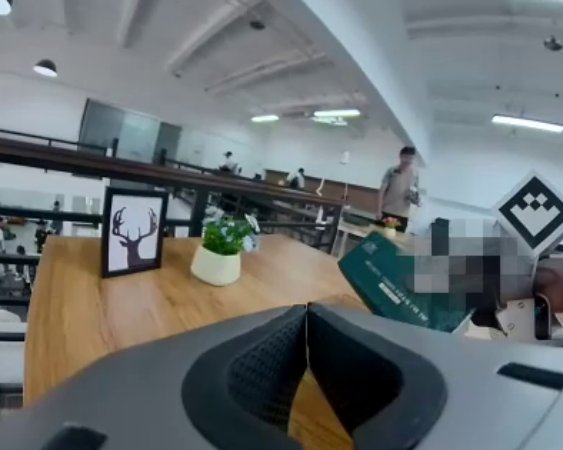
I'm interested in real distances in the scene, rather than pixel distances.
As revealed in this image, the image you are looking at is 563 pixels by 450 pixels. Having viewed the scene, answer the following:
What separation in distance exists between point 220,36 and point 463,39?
158.11 inches

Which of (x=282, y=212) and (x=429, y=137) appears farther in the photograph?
(x=429, y=137)

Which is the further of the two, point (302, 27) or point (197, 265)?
point (302, 27)

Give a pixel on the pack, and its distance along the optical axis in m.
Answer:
(403,276), 0.242 m

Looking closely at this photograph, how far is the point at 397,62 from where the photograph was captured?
197.3 centimetres

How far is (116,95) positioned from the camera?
3803 mm

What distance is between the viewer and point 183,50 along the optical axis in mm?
3619

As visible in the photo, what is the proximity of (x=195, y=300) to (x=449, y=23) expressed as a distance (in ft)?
11.785

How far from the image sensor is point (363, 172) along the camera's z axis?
484.0 cm

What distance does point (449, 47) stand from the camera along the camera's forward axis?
192.1 cm

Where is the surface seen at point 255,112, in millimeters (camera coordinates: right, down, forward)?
(-817, -3282, 5803)

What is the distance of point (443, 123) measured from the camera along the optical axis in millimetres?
3764

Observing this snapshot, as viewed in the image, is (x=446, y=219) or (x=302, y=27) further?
(x=446, y=219)

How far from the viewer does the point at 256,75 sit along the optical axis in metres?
3.970

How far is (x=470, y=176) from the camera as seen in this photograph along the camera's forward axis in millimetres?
3523

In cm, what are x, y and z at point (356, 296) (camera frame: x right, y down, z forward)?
(22.1, 21.9, 62.2)

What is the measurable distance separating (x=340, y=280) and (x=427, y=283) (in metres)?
0.525

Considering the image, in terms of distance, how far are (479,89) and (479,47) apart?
107.7cm
